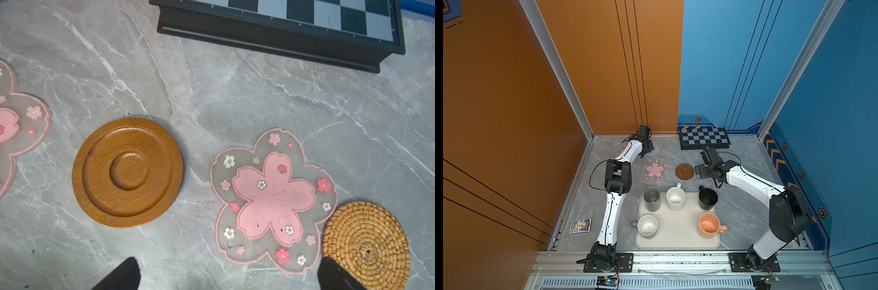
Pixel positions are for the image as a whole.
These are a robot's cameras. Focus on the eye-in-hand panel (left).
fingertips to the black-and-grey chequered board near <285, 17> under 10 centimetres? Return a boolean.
false
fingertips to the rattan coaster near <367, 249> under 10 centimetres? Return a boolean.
false
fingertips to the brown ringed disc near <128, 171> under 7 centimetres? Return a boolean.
false
